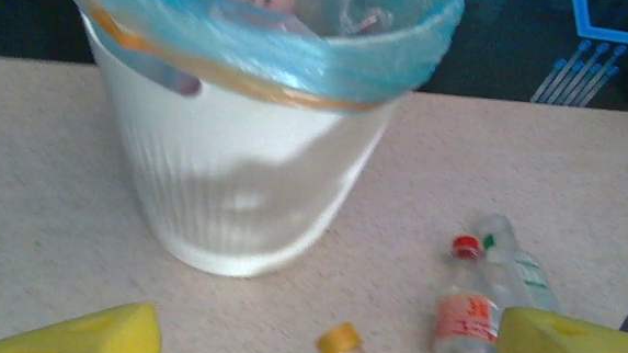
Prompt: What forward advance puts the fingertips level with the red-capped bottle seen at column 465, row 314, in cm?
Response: The red-capped bottle seen at column 465, row 314: 23.2 cm.

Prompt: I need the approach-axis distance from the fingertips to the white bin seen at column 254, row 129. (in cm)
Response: 17.0 cm.

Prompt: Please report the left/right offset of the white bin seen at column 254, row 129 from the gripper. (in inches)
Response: Probably 1.7 in left.

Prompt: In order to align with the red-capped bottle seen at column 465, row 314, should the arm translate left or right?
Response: From what I can see, right.

